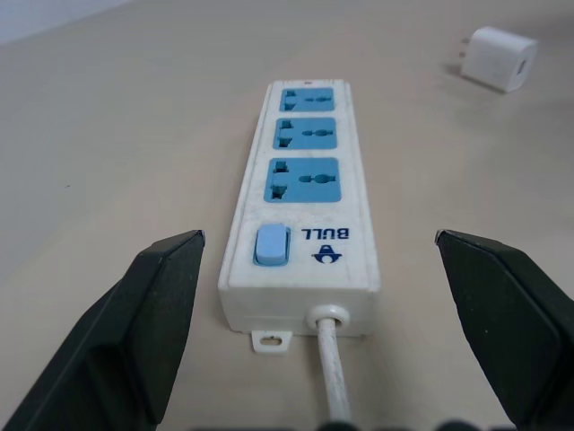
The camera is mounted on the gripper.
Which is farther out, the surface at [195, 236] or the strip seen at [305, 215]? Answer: the strip seen at [305, 215]
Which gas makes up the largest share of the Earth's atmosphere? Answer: Nitrogen.
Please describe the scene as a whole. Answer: A white power strip with three blue socket panels, a blue switch and a white cord rests on a plain beige-grey surface. A small white plug adapter lies at the upper right. Two black gripper fingers extend into view from the left and right edges.
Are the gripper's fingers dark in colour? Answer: Yes, the gripper's fingers are black.
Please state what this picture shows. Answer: The picture shows a white power strip with blue sockets lying on a plain surface between two black gripper fingers, with a small white plug adapter nearby.
